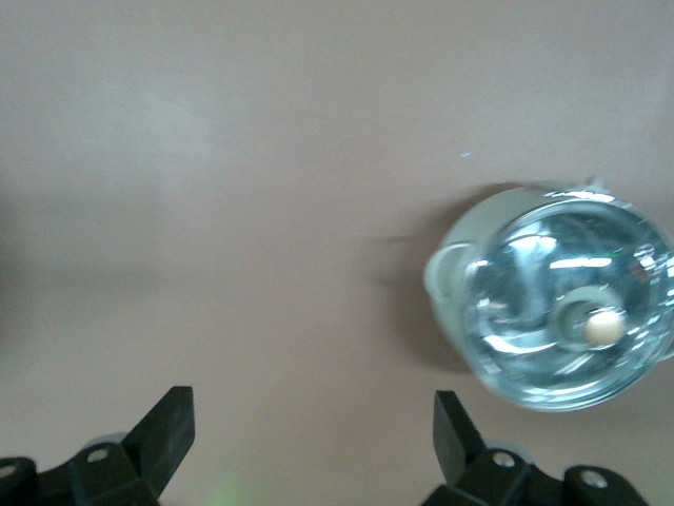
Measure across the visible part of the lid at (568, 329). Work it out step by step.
Physical size ≈ 23.4 cm
Edges: (568, 200), (568, 409)
Apparent size = 409 − 200 = 209 px
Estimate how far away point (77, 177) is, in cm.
53.5
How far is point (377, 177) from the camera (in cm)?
53.7
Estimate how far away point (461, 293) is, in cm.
43.4
